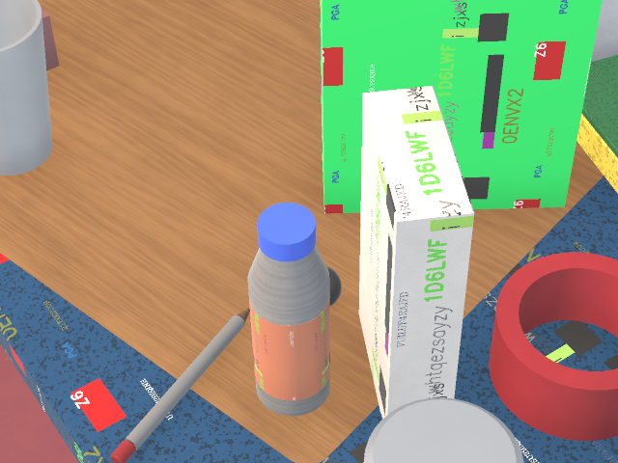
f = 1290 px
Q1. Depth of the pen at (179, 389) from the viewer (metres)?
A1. 0.747 m

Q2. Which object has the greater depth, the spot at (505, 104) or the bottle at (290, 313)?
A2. The spot at (505, 104)

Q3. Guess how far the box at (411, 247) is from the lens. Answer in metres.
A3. 0.615 m

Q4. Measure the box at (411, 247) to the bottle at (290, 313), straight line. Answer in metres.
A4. 0.092 m

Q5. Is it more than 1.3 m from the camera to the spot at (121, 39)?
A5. No

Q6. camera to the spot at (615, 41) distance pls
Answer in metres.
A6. 0.928 m

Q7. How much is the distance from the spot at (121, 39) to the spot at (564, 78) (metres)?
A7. 0.372 m

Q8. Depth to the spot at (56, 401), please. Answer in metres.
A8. 0.753 m

